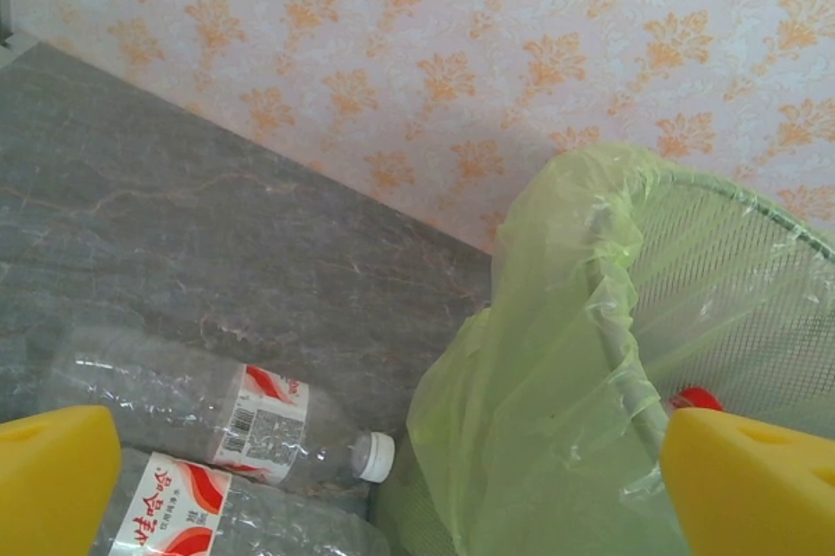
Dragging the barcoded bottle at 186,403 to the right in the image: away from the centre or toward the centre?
Toward the centre.

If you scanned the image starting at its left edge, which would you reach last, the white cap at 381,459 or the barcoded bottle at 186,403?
The white cap.

